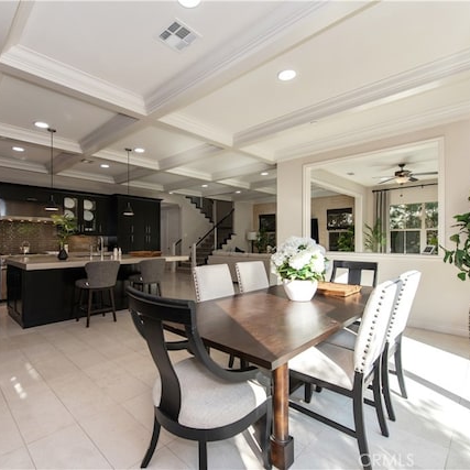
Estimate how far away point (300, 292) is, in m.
2.281
